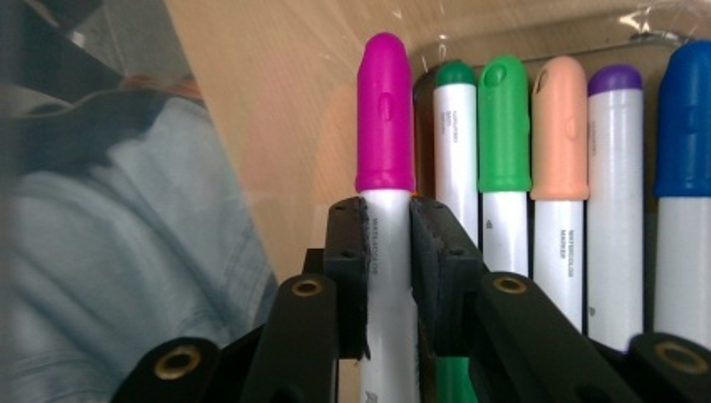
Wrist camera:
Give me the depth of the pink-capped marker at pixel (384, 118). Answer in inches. About 3.8 inches.
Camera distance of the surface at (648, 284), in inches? It's roughly 4.6 inches from the lens.
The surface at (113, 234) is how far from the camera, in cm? Looks like 22.4 centimeters.
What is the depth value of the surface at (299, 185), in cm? Depth: 16.8 centimeters.
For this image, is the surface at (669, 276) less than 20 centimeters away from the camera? yep
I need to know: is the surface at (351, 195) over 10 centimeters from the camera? yep
